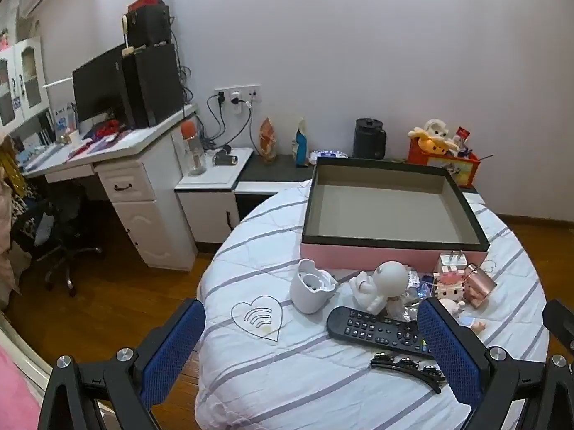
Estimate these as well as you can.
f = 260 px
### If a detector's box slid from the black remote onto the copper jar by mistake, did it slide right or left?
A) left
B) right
B

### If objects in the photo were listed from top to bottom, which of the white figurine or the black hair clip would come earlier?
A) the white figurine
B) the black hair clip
A

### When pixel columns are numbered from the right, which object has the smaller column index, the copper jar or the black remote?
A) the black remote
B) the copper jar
B

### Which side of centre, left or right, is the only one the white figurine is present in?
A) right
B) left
A

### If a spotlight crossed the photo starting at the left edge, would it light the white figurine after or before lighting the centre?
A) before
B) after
B

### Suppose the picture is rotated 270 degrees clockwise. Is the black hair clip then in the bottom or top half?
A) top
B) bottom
A

